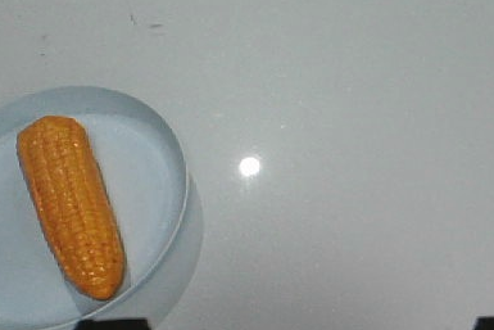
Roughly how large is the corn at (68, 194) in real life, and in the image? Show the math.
Physical span ≈ 13.0 cm
Edge pixels: (43, 117), (103, 298)
Span in pixels = √((103 - 43)² + (298 - 117)²) = 191 px
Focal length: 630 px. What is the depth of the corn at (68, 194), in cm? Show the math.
Distance = focal length × physical span / span in pixels = 630 × 13.0 / 191 = 42.9 cm
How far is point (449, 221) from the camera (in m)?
0.413
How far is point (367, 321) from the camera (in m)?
0.387
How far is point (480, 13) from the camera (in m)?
0.496
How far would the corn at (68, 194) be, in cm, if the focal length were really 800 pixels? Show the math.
Distance = focal length × physical span / span in pixels = 800 × 13.0 / 191 = 54.5 cm
